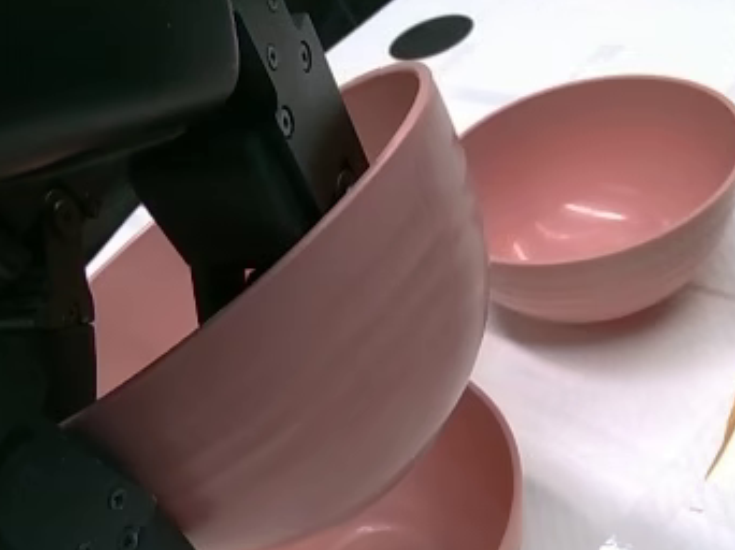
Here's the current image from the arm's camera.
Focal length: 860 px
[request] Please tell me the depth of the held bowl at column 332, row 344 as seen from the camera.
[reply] 12 cm
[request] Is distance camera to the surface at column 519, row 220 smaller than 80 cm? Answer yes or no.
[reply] Yes
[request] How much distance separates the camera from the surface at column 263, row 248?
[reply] 13 cm
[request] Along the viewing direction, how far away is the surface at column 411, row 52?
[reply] 60 cm
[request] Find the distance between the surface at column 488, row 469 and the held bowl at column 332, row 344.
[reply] 16 cm
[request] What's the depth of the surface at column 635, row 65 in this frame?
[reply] 49 cm
